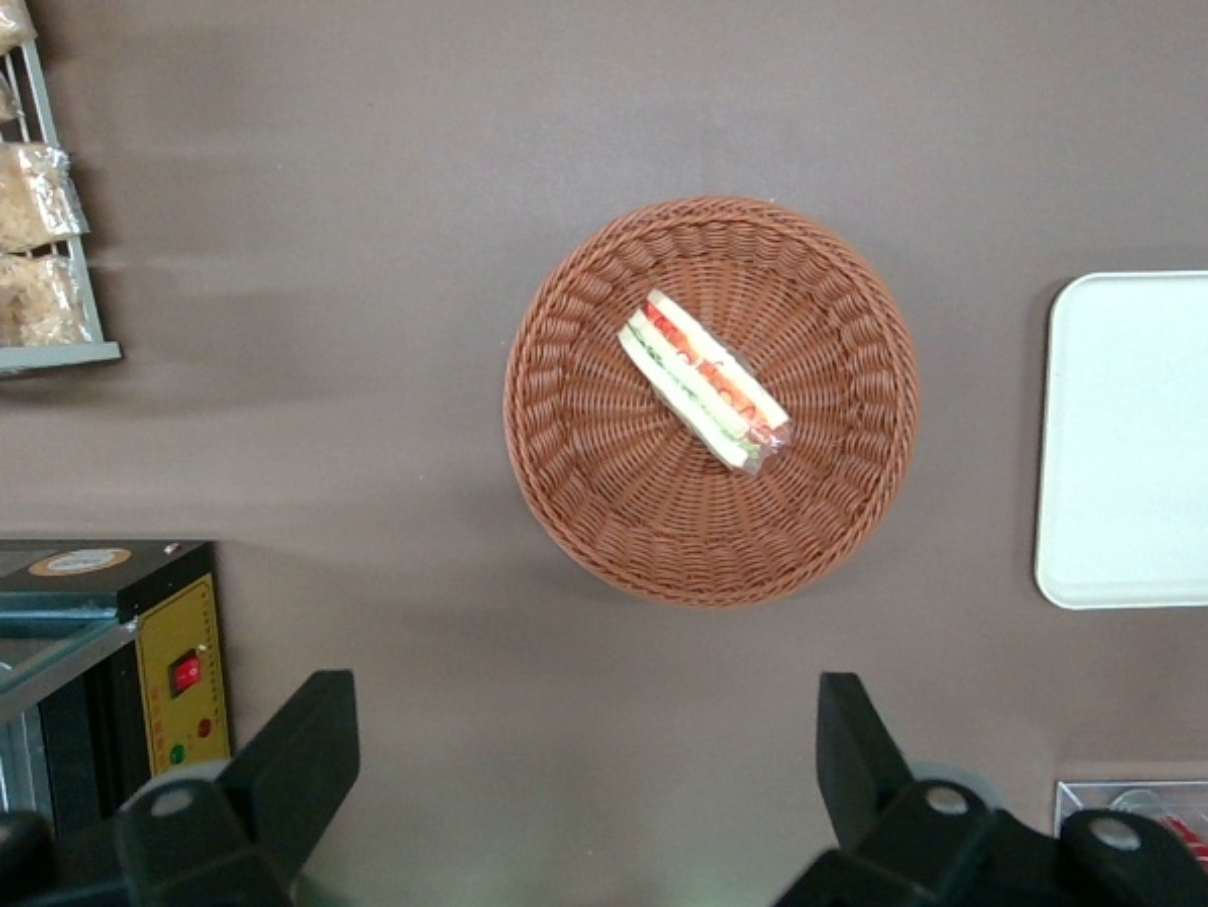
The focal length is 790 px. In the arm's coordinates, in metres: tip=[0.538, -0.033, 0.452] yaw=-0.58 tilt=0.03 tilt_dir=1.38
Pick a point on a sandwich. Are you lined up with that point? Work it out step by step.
Sandwich: pixel (701, 380)
Going straight down, the gripper lands at: (640, 423)
Offset right in the picture ≈ 0.042 m
Offset up in the picture ≈ 0.038 m
Picture right, in the arm's axes = (cos(yaw), sin(yaw)) = (cos(-0.58), sin(-0.58)) = (0.836, -0.548)
Picture up, in the arm's axes = (-sin(yaw), cos(yaw)) = (0.548, 0.836)
Move = offset right * picture right + offset up * picture up = 0.042 * (0.836, -0.548) + 0.038 * (0.548, 0.836) = (0.056, 0.009) m
Goal = tip + move = (0.538, -0.033) + (0.056, 0.009) = (0.594, -0.024) m
Length of the move = sqrt(0.056^2 + 0.009^2) = 0.057 m
Lined up (within 0.02 m)? 0.057 >= 0.02, so no
